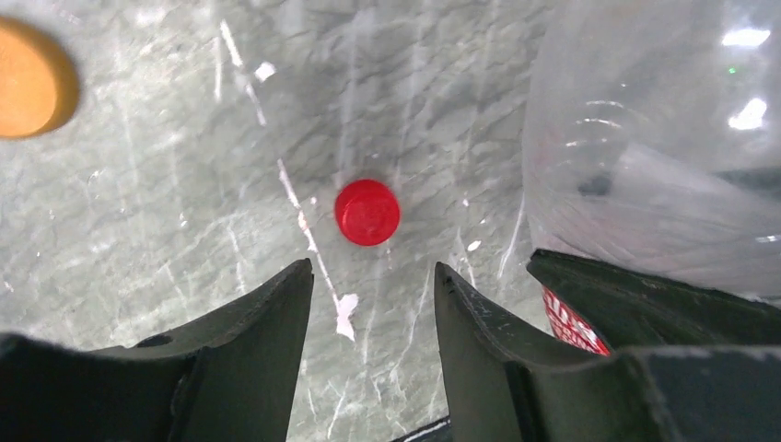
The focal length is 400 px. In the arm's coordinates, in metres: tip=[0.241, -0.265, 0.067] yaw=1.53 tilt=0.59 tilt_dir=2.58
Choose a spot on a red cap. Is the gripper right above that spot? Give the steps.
Red cap: at (367, 209)
Going straight down, the gripper lands at: (347, 227)
Error right in the image ≈ 0.010 m
Error up in the image ≈ 0.007 m
Image right, in the arm's axes = (cos(yaw), sin(yaw)) = (cos(1.53), sin(1.53)) = (0.041, 0.999)
Image up, in the arm's axes = (-sin(yaw), cos(yaw)) = (-0.999, 0.041)
Move = error right × image right + error up × image up = 0.010 × (0.041, 0.999) + 0.007 × (-0.999, 0.041) = (-0.007, 0.010) m
Goal = tip + move = (0.241, -0.265) + (-0.007, 0.010) = (0.234, -0.255) m
Length of the move = √((-0.007)² + 0.010²) = 0.012 m
Lined up (within 0.02 m)? 0.012 < 0.02, so yes
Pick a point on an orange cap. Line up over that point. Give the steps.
Orange cap: at (39, 82)
Going straight down, the gripper lands at: (347, 227)
Error right in the image ≈ -0.106 m
Error up in the image ≈ 0.065 m
Image right, in the arm's axes = (cos(yaw), sin(yaw)) = (cos(1.53), sin(1.53)) = (0.041, 0.999)
Image up, in the arm's axes = (-sin(yaw), cos(yaw)) = (-0.999, 0.041)
Move = error right × image right + error up × image up = -0.106 × (0.041, 0.999) + 0.065 × (-0.999, 0.041) = (-0.069, -0.103) m
Goal = tip + move = (0.241, -0.265) + (-0.069, -0.103) = (0.172, -0.368) m
Length of the move = √((-0.069)² + (-0.103)²) = 0.124 m
Lined up before moving (within 0.02 m)? 0.124 ≥ 0.02, so no
